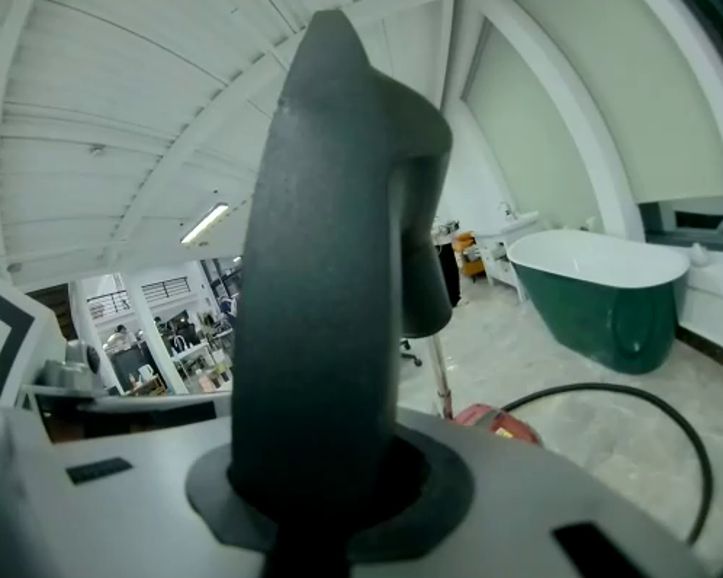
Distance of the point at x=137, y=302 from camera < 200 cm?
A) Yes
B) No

B

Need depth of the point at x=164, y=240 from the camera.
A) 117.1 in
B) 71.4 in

A

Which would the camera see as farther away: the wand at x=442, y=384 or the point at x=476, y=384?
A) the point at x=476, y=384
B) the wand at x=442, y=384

A

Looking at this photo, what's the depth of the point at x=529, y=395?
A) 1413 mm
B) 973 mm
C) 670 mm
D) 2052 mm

B

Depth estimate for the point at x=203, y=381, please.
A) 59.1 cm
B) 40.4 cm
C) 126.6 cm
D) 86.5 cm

C

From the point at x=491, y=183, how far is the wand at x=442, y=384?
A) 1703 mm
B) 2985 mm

B

